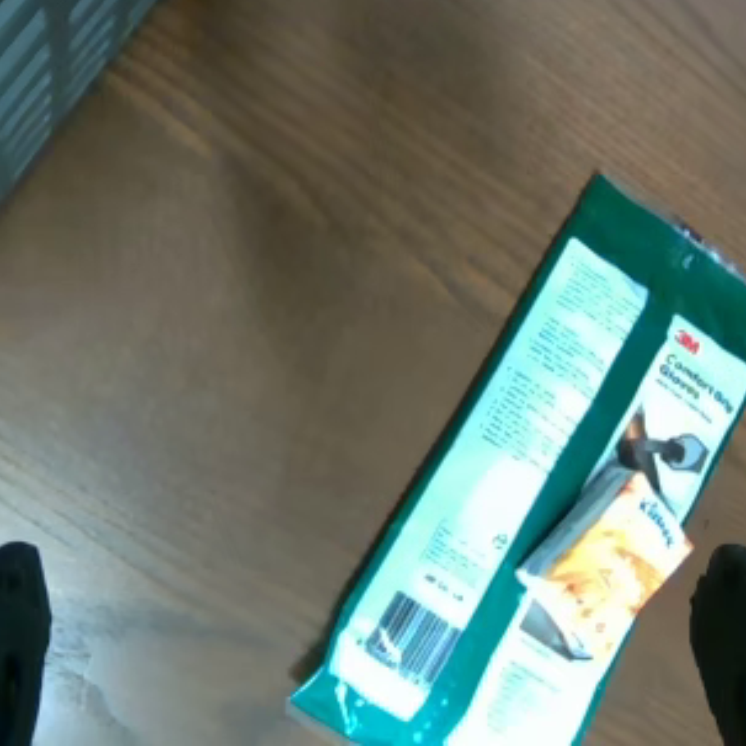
The barcode at (409, 646) is roughly 0.036 metres across.
